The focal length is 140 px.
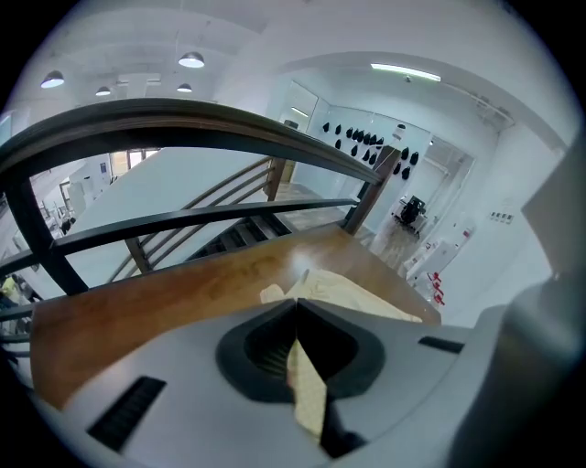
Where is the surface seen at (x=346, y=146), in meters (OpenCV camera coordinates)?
(1.204, -1.980, 2.739)

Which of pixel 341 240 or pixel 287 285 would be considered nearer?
pixel 287 285

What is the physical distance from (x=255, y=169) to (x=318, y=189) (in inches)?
84.14

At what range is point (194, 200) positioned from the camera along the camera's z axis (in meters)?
1.44

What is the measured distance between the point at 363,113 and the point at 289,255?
360.1 cm

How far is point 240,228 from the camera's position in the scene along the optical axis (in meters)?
1.92

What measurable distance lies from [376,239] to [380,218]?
1.513 feet

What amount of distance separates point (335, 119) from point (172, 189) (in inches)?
142.71

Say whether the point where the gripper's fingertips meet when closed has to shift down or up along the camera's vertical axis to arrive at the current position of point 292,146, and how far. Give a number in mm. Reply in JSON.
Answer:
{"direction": "up", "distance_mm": 253}

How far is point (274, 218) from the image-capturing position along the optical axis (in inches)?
76.01

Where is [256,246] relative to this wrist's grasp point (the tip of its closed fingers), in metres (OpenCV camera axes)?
(-0.100, -0.020, 0.227)

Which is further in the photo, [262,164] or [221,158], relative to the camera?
[262,164]

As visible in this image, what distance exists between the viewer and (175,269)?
0.685 ft

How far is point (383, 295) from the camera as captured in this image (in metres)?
0.33

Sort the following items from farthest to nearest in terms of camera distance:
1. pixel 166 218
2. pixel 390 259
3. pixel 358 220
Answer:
pixel 390 259 → pixel 358 220 → pixel 166 218

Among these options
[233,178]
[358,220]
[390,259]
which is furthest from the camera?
[390,259]

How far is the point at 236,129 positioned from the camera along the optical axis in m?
0.19

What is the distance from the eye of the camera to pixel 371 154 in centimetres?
240.8

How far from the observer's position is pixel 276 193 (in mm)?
2118

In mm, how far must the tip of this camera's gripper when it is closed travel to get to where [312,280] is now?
185

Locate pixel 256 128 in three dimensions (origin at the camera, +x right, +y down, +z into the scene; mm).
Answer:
(-67, -192, 212)

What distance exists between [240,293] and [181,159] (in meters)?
1.61

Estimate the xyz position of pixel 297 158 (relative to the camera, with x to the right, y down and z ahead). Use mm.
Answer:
(8, -193, 330)

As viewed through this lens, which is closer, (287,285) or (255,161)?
(287,285)

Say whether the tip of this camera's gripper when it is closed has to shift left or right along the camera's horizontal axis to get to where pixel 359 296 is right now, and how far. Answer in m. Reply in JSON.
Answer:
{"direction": "right", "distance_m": 0.146}

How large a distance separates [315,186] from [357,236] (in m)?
1.86

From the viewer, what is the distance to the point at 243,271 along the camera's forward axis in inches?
10.45
